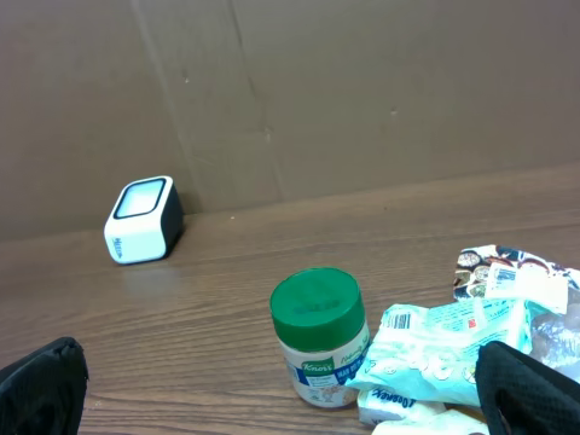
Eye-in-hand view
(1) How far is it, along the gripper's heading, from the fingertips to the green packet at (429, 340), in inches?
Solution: 5.0 in
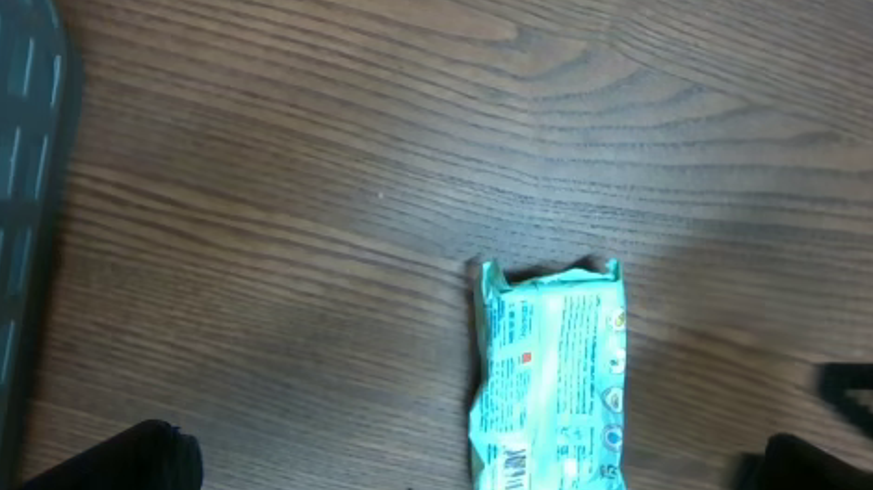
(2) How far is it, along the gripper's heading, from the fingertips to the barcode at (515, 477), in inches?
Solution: 5.6 in
